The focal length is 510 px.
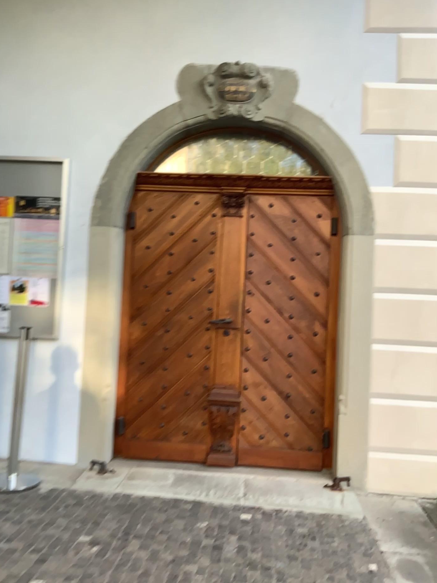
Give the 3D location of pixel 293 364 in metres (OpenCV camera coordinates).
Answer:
(0.56, 0.55, 3.80)

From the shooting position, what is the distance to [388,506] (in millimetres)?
3491

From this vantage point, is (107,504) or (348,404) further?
(348,404)

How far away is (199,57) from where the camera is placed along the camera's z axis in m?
3.77

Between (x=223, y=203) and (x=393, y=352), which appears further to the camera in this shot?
(x=223, y=203)

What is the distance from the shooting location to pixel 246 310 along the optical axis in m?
3.82

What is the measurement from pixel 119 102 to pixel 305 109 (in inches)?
54.6

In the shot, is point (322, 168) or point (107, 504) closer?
point (107, 504)

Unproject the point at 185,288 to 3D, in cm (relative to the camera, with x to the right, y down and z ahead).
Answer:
(-25, -2, 385)

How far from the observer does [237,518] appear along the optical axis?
317cm

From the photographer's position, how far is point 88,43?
12.5 feet

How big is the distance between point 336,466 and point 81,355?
199cm

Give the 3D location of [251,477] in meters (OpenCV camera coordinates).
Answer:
(0.24, 1.35, 3.69)

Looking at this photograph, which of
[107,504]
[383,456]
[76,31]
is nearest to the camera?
[107,504]

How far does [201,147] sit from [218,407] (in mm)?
1993

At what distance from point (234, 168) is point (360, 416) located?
2062 millimetres

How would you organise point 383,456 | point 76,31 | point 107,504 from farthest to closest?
point 76,31, point 383,456, point 107,504

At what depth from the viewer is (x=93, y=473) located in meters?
3.68

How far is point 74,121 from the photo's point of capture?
377cm

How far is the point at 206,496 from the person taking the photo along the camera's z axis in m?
3.43

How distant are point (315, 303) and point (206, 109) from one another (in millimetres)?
1651

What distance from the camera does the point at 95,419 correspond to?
3767mm

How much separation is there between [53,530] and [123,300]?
5.35 ft
